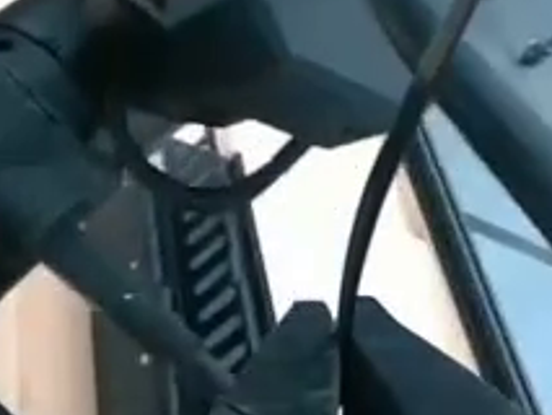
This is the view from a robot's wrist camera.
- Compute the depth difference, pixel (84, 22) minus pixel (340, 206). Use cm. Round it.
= -36
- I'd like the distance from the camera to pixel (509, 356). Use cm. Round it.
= 54
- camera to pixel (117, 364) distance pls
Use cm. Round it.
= 33
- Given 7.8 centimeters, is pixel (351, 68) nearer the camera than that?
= No.
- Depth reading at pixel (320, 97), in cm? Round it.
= 17
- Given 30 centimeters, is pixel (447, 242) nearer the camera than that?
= No.
